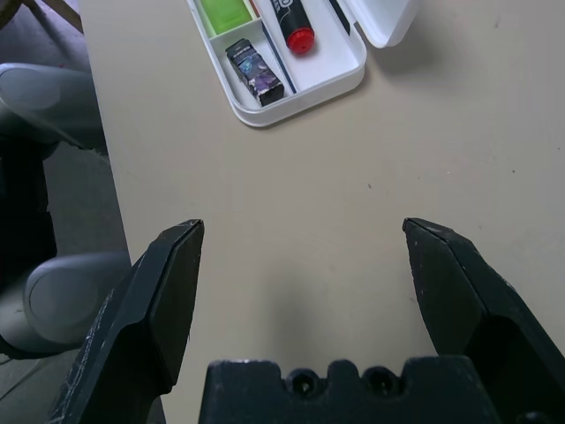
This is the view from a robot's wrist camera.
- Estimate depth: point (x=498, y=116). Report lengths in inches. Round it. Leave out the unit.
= 8
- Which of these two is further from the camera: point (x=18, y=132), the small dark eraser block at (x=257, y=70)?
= point (x=18, y=132)
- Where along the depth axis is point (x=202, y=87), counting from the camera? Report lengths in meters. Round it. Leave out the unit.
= 0.22
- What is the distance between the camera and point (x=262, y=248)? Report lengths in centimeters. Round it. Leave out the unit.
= 19
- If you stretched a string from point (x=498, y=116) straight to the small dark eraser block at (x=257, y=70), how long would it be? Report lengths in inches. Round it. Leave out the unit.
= 6
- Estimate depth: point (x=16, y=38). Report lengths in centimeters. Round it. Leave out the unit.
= 120
